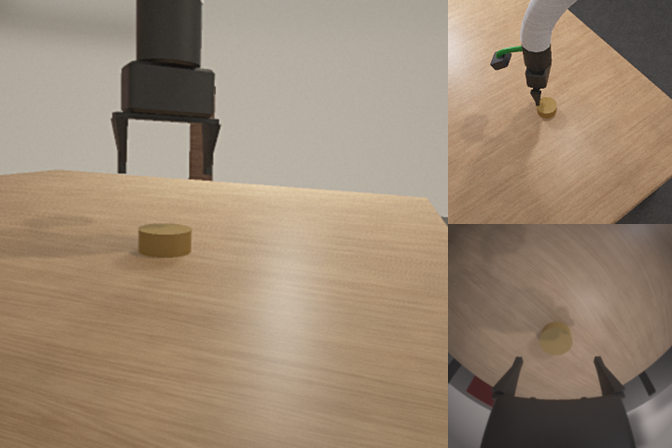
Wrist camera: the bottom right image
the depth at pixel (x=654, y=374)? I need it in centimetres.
Depth: 136.9 centimetres.
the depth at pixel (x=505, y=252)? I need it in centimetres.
Depth: 11.7 centimetres.
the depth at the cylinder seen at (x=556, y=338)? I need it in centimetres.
Depth: 17.4 centimetres.
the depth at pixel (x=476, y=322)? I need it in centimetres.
Depth: 18.2 centimetres.
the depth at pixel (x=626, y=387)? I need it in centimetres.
Depth: 148.8 centimetres.
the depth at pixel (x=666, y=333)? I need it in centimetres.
Depth: 19.5 centimetres.
